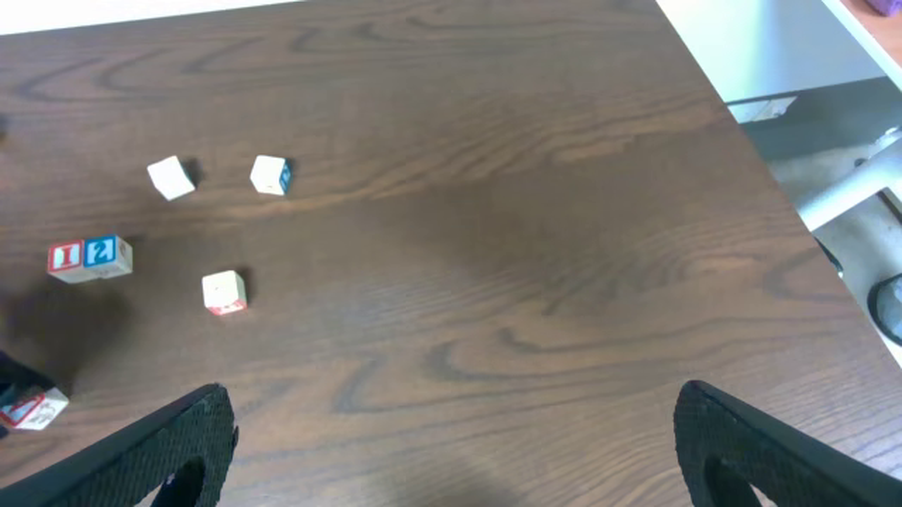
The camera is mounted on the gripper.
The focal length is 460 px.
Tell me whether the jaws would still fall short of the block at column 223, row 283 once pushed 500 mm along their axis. No
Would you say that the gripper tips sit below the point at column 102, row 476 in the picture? No
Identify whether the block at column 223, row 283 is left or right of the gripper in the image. Left
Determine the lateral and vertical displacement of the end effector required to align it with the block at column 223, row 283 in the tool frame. Left by 216 mm / down by 139 mm
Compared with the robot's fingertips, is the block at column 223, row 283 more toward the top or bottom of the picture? Top
